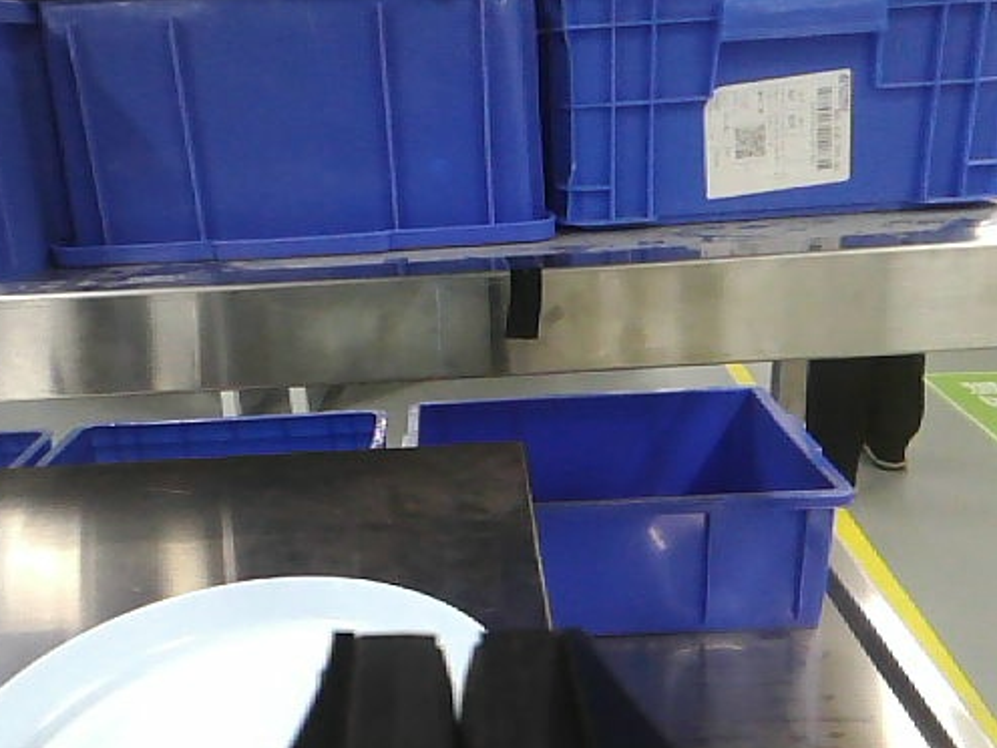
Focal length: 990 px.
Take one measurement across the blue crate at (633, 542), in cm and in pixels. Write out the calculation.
Actual span ≈ 30.1 cm
Edge pixels: (628, 394), (637, 633)
Span in the image = √((637 - 628)² + (633 - 394)²) = 239 px
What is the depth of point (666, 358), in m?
0.55
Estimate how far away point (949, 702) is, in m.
0.96
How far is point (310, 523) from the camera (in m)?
0.50
